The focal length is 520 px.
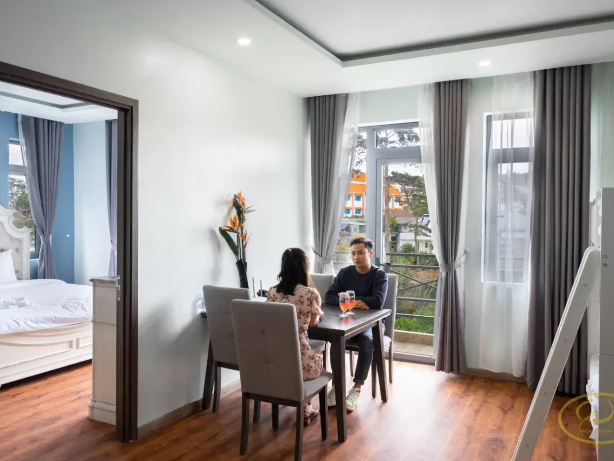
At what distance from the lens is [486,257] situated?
14.2 ft

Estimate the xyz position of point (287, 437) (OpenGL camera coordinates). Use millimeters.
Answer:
(-123, -1268, -3196)

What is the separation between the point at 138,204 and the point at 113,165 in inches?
126

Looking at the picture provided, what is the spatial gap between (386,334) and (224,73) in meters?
2.37

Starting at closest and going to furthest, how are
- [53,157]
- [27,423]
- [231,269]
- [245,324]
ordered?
[245,324]
[27,423]
[231,269]
[53,157]

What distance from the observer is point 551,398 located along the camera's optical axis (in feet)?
7.33

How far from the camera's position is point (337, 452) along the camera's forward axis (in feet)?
9.73

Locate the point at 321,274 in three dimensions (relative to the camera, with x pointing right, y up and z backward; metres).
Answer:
(0.13, -0.39, -4.68)

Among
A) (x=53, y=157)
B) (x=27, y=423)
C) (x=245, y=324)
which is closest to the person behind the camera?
(x=245, y=324)

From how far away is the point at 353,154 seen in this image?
4.92 m

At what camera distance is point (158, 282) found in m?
3.37

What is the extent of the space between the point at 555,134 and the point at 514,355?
179 cm

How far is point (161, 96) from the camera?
335 cm

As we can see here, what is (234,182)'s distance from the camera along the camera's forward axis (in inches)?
160

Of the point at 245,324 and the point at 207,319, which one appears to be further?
the point at 207,319

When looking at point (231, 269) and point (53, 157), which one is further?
point (53, 157)

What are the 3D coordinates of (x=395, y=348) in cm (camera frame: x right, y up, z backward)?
(86, -114, -504)

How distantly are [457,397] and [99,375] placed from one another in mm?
2572

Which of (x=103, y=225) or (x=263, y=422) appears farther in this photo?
(x=103, y=225)

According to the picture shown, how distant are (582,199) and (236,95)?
9.08 ft

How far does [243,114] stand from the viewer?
4.17 m

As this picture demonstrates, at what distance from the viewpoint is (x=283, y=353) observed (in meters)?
2.78

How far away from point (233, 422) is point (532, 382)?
2.35 meters
